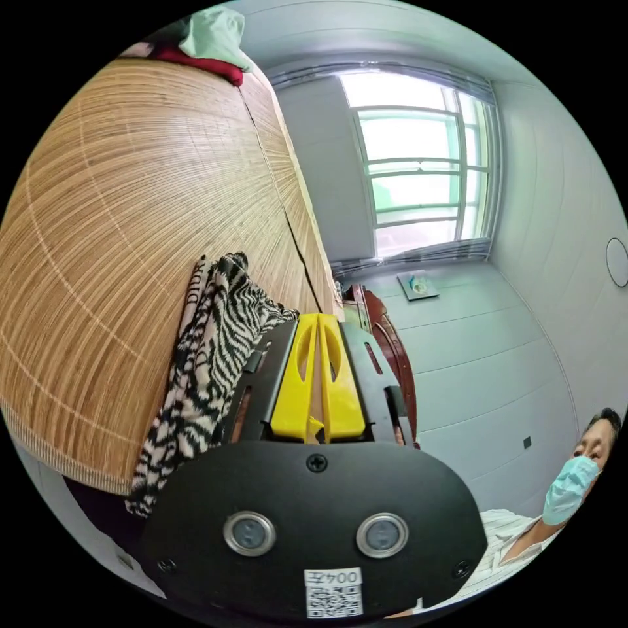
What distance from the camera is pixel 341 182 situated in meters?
1.92

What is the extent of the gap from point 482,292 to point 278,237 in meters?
3.11

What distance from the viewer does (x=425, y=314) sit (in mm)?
2230

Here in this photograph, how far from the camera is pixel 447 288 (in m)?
2.39

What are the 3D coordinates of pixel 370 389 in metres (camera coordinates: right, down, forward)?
(0.023, 0.030, 0.075)

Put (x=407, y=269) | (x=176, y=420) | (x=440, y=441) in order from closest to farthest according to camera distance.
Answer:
(x=176, y=420), (x=440, y=441), (x=407, y=269)

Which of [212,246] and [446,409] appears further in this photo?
[446,409]

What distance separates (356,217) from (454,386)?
2.41 m

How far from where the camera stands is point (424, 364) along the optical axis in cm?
183.6

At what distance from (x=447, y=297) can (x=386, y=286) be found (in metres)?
0.96

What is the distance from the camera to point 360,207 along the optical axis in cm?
217.4

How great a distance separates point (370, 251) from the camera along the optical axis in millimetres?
2679

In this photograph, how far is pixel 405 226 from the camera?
95.98 inches

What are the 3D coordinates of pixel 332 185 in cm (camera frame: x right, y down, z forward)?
(18.6, -168.0, 195.5)

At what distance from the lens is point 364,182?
1907 millimetres

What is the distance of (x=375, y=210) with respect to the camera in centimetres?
223.4

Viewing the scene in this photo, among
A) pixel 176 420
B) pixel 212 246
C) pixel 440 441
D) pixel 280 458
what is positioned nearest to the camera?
pixel 280 458

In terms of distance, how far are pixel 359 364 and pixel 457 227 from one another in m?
3.56

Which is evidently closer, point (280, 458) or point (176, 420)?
point (280, 458)

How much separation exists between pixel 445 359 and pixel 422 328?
490mm

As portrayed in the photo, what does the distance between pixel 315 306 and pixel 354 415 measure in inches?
37.77

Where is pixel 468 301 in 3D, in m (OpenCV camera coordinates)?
(2.188, -0.262, 2.146)

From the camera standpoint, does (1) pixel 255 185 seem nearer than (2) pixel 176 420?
No
